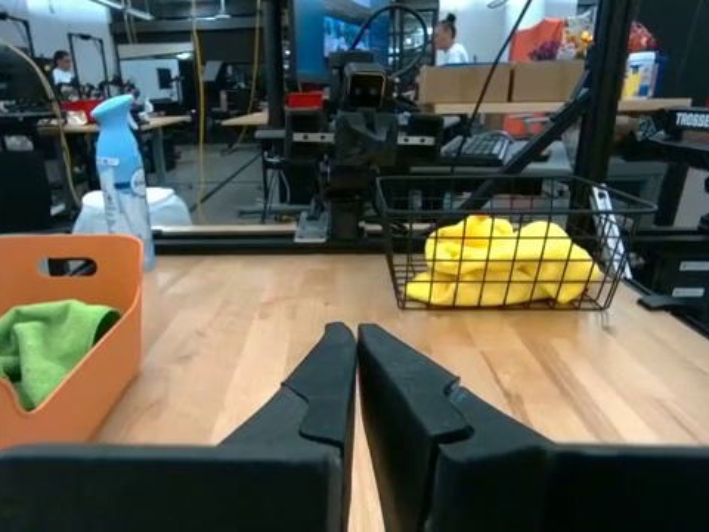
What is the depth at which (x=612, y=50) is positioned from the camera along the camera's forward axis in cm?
68.3

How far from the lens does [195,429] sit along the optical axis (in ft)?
1.19

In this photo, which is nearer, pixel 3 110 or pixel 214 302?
pixel 214 302

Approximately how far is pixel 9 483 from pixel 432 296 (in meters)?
0.57

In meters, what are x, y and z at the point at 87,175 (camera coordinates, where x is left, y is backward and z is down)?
(2.965, -5.062, -1.009)

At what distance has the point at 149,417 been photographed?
1.231 ft

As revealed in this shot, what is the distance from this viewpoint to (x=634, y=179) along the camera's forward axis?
3173 mm

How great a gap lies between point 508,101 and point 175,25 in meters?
4.01

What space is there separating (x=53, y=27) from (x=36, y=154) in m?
1.32

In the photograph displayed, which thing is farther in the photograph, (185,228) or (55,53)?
(55,53)

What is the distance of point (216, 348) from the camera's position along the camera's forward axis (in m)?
0.48

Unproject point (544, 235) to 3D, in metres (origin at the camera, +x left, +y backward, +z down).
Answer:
(-0.210, -0.556, -0.034)

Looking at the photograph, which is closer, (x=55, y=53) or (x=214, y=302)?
(x=214, y=302)

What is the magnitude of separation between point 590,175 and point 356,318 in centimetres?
45.2

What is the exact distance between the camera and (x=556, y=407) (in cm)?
40.3

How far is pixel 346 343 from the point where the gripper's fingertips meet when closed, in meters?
0.02

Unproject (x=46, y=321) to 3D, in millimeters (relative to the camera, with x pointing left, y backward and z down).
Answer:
(257, -375, 46)

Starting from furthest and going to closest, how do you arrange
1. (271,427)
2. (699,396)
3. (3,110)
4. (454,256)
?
(3,110), (454,256), (699,396), (271,427)

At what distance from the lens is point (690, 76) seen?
3.02 metres

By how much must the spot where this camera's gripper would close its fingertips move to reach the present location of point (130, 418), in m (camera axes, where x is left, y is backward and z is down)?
(0.183, -0.262, 0.104)

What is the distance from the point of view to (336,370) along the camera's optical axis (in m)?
0.08

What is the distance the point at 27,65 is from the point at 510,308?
539.8cm

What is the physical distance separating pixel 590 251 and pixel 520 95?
1.92m

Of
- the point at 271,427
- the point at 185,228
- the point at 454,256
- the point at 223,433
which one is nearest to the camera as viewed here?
the point at 271,427

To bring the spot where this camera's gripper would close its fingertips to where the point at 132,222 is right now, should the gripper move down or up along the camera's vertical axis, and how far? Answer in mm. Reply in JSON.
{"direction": "up", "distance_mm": 84}

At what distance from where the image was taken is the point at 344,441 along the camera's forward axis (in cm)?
6.3

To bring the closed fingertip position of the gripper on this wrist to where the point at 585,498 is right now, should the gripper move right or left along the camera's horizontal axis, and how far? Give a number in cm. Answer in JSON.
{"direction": "right", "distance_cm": 1.7}
